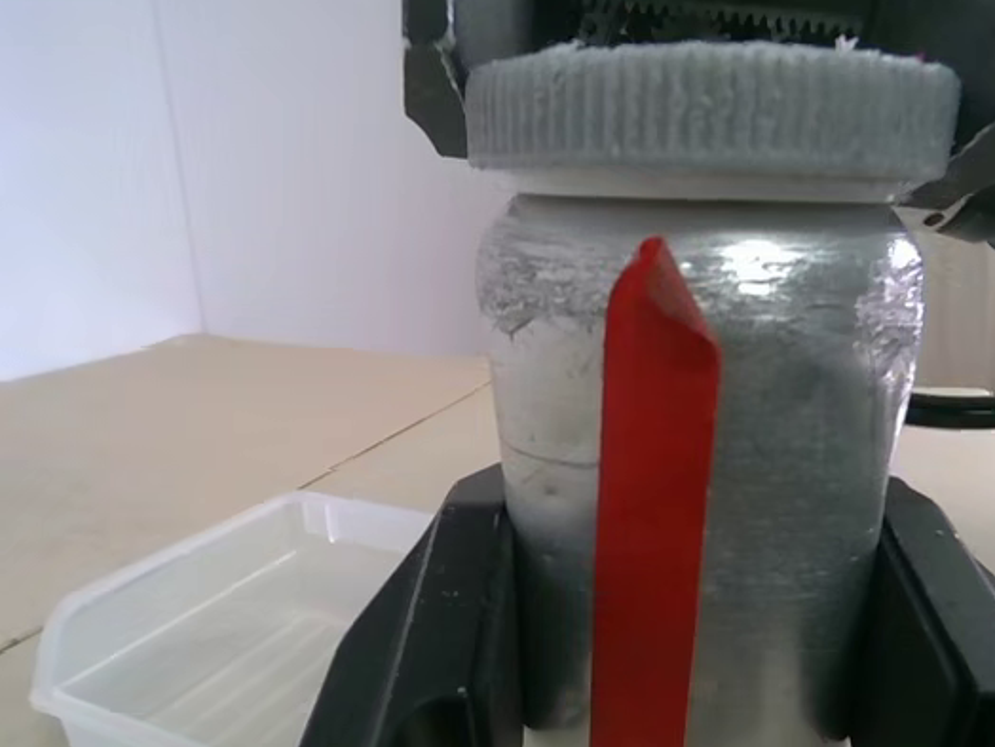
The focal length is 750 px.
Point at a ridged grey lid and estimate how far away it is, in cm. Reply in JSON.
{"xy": [703, 107], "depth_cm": 5.7}
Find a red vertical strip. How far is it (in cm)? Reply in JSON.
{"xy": [661, 352], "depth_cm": 5.9}
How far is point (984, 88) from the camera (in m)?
0.067
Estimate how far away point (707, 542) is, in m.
0.066
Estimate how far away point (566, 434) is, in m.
0.068
